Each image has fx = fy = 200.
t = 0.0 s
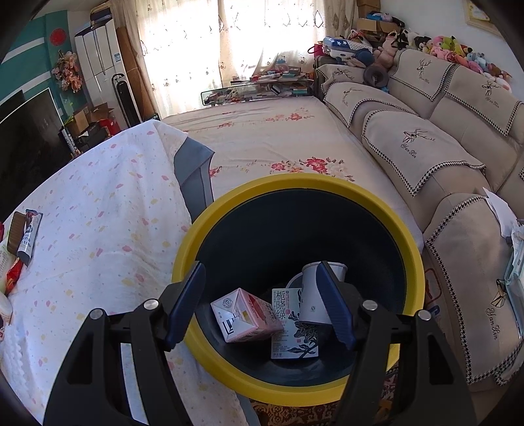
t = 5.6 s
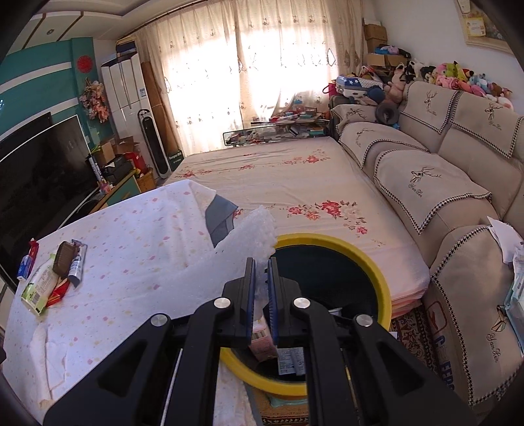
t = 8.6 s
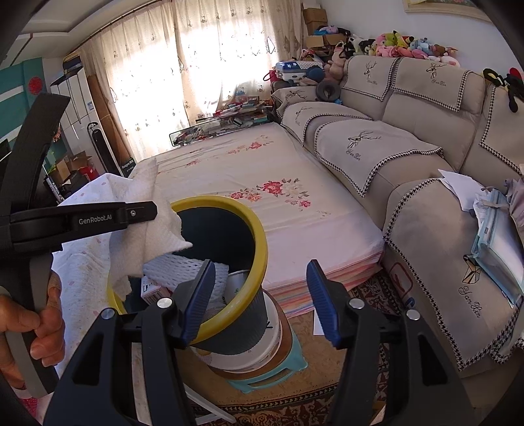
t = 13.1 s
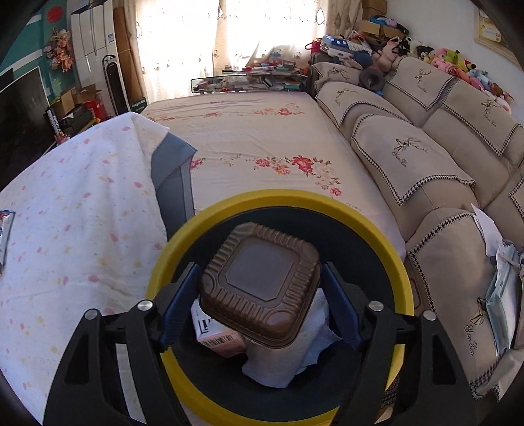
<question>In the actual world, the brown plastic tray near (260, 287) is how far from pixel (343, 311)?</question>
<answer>4.2 cm</answer>
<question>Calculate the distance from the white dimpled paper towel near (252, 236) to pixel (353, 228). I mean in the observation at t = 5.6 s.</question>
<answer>94.0 cm</answer>
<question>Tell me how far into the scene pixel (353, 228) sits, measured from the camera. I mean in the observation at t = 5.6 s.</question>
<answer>94.1 cm</answer>
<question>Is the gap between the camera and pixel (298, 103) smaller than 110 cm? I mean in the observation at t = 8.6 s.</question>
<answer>Nope</answer>
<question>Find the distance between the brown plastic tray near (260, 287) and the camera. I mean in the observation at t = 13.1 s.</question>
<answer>9.7 cm</answer>
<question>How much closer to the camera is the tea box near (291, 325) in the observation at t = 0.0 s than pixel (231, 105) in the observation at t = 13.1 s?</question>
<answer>129.7 cm</answer>
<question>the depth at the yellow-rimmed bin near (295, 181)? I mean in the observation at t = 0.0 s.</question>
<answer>23.1 cm</answer>
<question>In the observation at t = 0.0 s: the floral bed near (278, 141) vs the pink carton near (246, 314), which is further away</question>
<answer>The floral bed</answer>
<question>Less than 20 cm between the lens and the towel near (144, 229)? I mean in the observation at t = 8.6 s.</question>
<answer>Yep</answer>
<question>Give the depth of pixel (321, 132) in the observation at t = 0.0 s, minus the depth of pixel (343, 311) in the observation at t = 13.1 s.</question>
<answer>121.3 cm</answer>
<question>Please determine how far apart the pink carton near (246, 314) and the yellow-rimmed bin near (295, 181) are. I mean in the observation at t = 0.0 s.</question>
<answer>15.7 cm</answer>
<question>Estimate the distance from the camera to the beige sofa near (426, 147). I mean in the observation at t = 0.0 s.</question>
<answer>60.0 cm</answer>
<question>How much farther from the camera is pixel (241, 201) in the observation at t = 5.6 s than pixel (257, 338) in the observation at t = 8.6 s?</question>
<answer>97.4 cm</answer>
